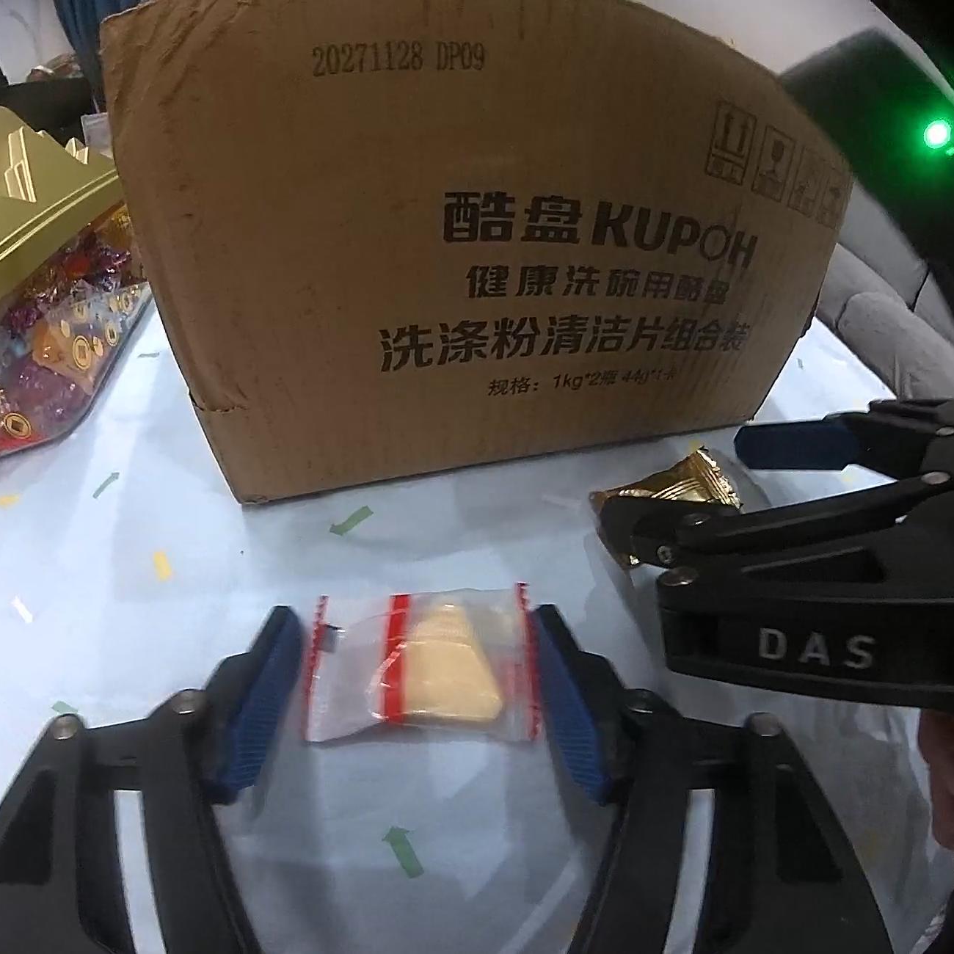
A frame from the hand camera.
Please check if the yellow snack located at (448, 677)'s width goes beyond 9 millimetres.
(A) Yes
(B) No
A
From the camera, how far is the cardboard box?
(A) 155 millimetres
(B) 86 millimetres
(C) 48 millimetres
B
What's the distance from my viewpoint to the yellow snack located at (448, 677)?
(A) 106 millimetres
(B) 51 millimetres
A
